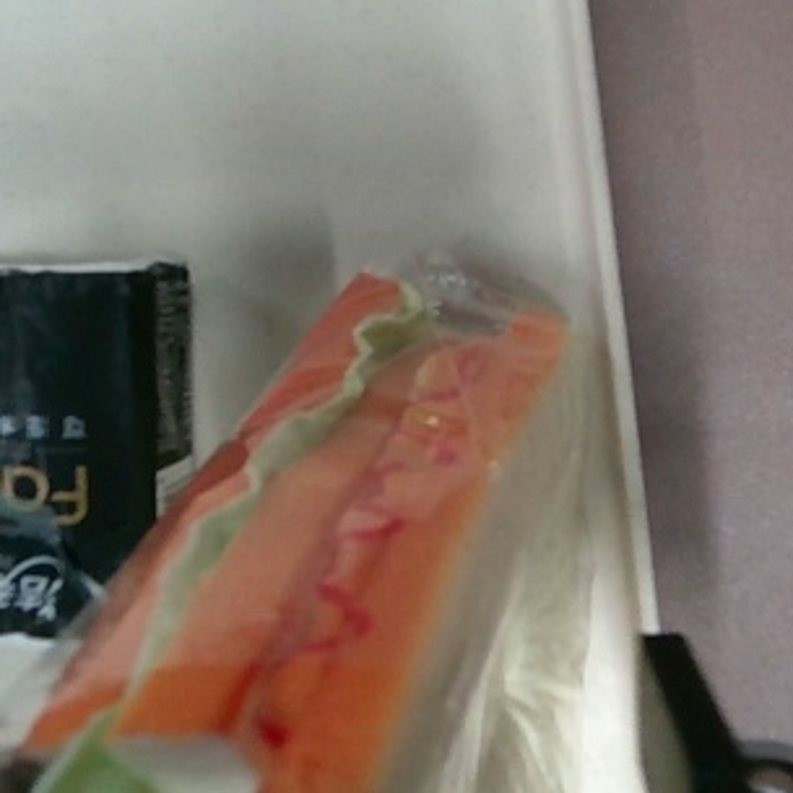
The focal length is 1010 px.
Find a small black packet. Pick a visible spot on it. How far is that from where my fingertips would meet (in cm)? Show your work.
Where the fingertips would meet: pixel (406, 660), depth: about 15.5 cm
Small black packet: pixel (29, 445), depth: about 18.4 cm
Ahead = object depth - fingertip depth = 18.4 - 15.5 = 2.9 cm
Right of the fingertips: about -7.1 cm
Down from the fingertips: about -2.9 cm
Straight-line distance = sqrt(ahead^2 + right^2 + down^2) = sqrt(2.9^2 + (-7.1)^2 + (-2.9)^2) = 8.2 cm
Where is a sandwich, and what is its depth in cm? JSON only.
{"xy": [331, 565], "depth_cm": 12.3}
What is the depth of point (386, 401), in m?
0.15
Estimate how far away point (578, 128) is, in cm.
20.3
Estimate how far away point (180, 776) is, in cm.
10.3
